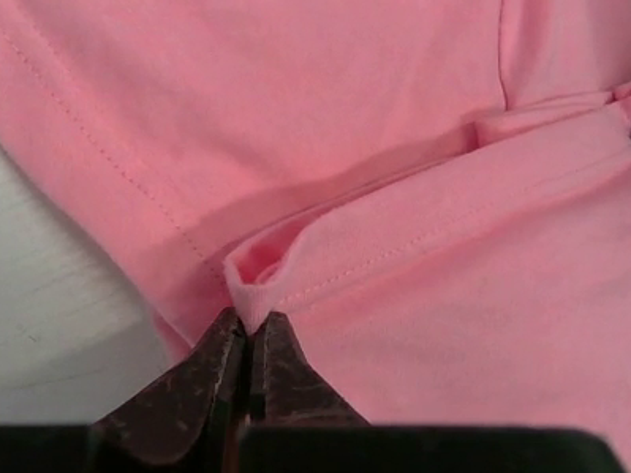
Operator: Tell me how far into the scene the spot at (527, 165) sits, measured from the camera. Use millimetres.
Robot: ~203 mm
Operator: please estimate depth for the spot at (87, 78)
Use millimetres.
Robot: ~145 mm
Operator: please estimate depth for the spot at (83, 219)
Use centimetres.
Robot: ~14.8 cm
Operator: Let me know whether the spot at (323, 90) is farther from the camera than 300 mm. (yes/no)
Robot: no
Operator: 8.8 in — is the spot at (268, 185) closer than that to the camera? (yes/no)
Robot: yes
